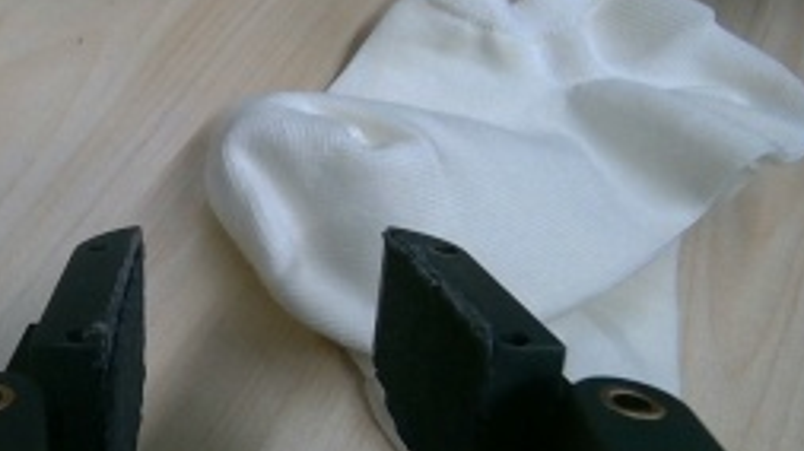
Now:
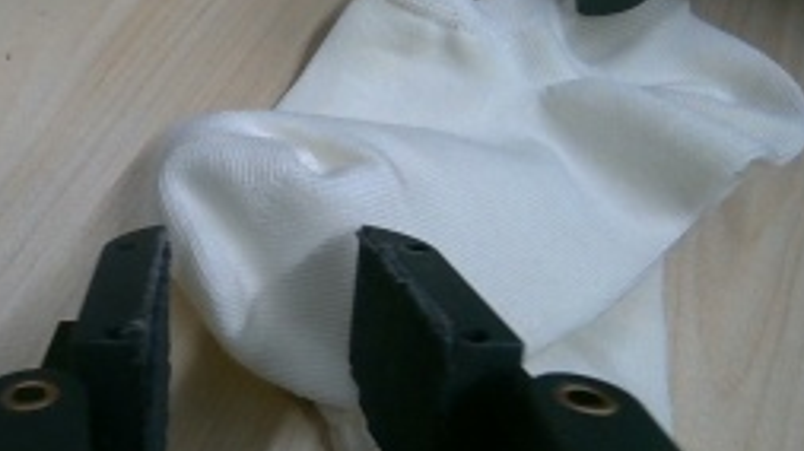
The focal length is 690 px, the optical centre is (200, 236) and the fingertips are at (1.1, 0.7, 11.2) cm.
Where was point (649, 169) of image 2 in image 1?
[666, 162]
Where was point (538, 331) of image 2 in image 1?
[560, 296]
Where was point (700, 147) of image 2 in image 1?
[714, 143]
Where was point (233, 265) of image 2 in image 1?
[286, 225]
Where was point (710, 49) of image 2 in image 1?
[729, 57]
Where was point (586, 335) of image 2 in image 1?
[602, 308]
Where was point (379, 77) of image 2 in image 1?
[418, 72]
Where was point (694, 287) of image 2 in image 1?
[706, 276]
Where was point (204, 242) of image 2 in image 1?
[263, 203]
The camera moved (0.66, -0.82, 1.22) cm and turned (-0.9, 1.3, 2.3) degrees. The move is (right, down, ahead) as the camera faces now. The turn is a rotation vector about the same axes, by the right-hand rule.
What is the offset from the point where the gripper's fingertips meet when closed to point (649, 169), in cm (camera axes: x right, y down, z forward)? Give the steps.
In image 1: (666, 162)
Lens distortion: small
With the camera's turn undone = (666, 162) rotated by (0.9, -1.3, -2.3) degrees = (641, 134)
Shift in y = 134 - 169 = -35 px
Pixels from centre = 134 - 236 = -102 px
Depth = (focal length * move down - pixels from centre * move ahead) / shift = (690 * (-0.82) - (-102) * 1.22) / (-35) = (-565.8 - (-124.44)) / (-35) = -441.36 / (-35) = 12.6 cm
Right of the camera = (x - centre x) * depth / focal length = (649 - 200) * 12.6 / 690 = 8.2 cm
Down from the camera = (y - centre y) * depth / focal length = (169 - 236) * 12.6 / 690 = -1.2 cm
Offset = (right, down, depth) - fingertips = (8.2, -1.2, 12.6) - (1.1, 0.7, 11.2) = (7.1, -1.9, 1.4) cm
Is that point where the fingertips would close? no
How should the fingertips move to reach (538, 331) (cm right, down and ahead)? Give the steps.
In image 1: (560, 296)
Lens distortion: small
With the camera's turn undone = (560, 296) rotated by (0.9, -1.3, -2.3) degrees = (542, 270)
Shift in y = 270 - 331 = -61 px
Pixels from centre = 270 - 236 = 34 px
Depth = (focal length * move down - pixels from centre * move ahead) / shift = (690 * (-0.82) - 34 * 1.22) / (-61) = (-565.8 - 41.48) / (-61) = -607.28 / (-61) = 10.0 cm
Right of the camera = (x - centre x) * depth / focal length = (538 - 200) * 10.0 / 690 = 4.9 cm
Down from the camera = (y - centre y) * depth / focal length = (331 - 236) * 10.0 / 690 = 1.4 cm
Offset = (right, down, depth) - fingertips = (4.9, 1.4, 10.0) - (1.1, 0.7, 11.2) = (3.8, 0.7, -1.2) cm
Is that point where the fingertips would close? maybe
